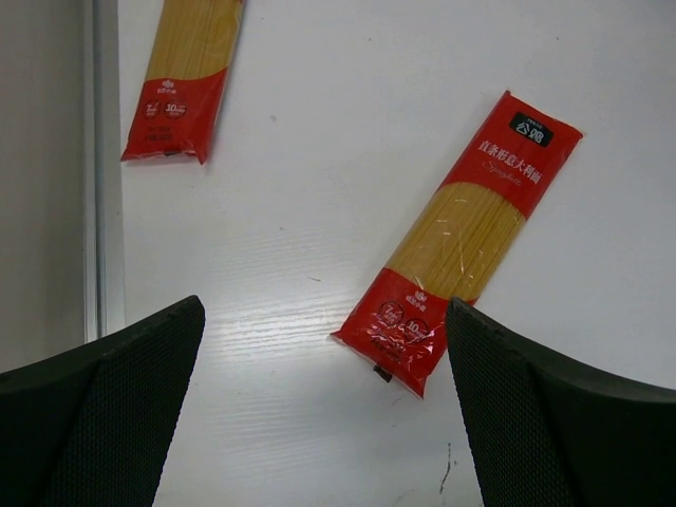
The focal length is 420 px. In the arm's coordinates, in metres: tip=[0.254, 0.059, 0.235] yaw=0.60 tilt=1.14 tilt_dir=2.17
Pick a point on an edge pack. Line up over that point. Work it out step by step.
Edge pack: at (185, 79)
Going straight down, the gripper lands at: (334, 340)
Error right in the image ≈ -0.143 m
Error up in the image ≈ 0.241 m
Image right, in the arm's axes = (cos(yaw), sin(yaw)) = (cos(0.60), sin(0.60)) = (0.825, 0.565)
Image up, in the arm's axes = (-sin(yaw), cos(yaw)) = (-0.565, 0.825)
Move = error right × image right + error up × image up = -0.143 × (0.825, 0.565) + 0.241 × (-0.565, 0.825) = (-0.254, 0.118) m
New position = tip + move = (0.254, 0.059) + (-0.254, 0.118) = (0.000, 0.177) m
Length of the move = √((-0.254)² + 0.118²) = 0.280 m
Lined up to begin with (within 0.02 m)? 0.280 ≥ 0.02, so no
